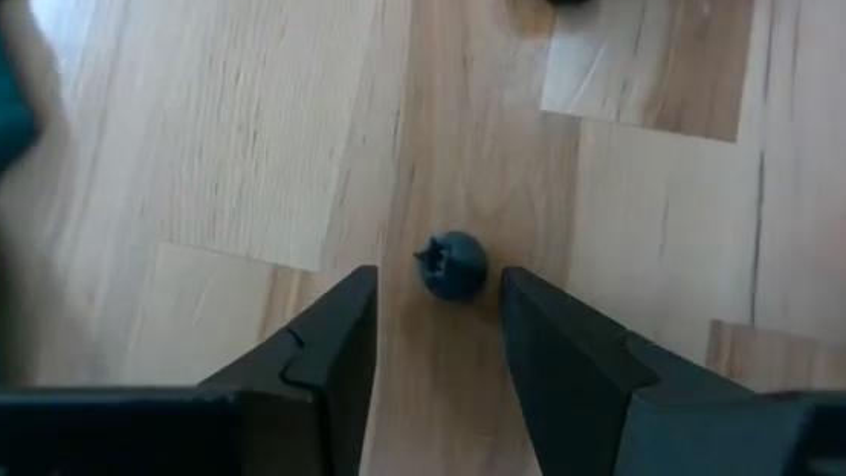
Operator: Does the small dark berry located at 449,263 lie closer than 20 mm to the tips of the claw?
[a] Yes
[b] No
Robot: a
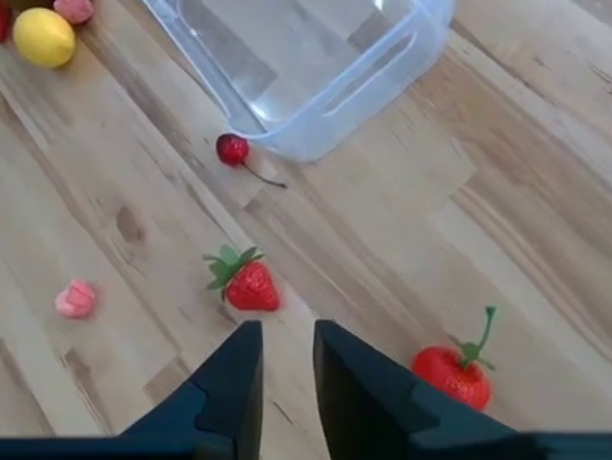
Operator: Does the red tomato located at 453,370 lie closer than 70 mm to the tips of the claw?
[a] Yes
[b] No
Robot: b
